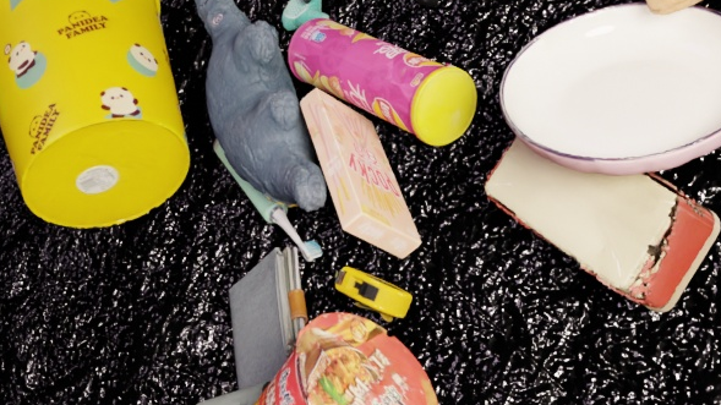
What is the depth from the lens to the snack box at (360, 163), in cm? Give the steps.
Opposite edges: (321, 91), (391, 254)
Actual span across the line of sight ≈ 16.1 cm
Apparent span = √((391 - 321)² + (254 - 91)²) = 177 px
Focal length ≈ 1120 px
Depth = focal length × actual span / apparent span = 1120 × 16.1 / 177 = 101.9 cm
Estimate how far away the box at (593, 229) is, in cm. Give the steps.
Opposite edges: (505, 150), (694, 274)
Actual span across the line of sight ≈ 16.8 cm
Apparent span = √((694 - 505)² + (274 - 150)²) = 226 px
Depth = focal length × actual span / apparent span = 1120 × 16.8 / 226 = 83.3 cm
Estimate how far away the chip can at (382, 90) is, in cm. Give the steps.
Opposite edges: (294, 31), (472, 120)
Actual span across the line of sight ≈ 18.7 cm
Apparent span = √((472 - 294)² + (120 - 31)²) = 199 px
Depth = focal length × actual span / apparent span = 1120 × 18.7 / 199 = 105.2 cm
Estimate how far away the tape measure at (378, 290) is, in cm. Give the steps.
Opposite edges: (337, 276), (407, 311)
Actual span across the line of sight ≈ 6.7 cm
Apparent span = √((407 - 337)² + (311 - 276)²) = 78 px
Depth = focal length × actual span / apparent span = 1120 × 6.7 / 78 = 96.2 cm
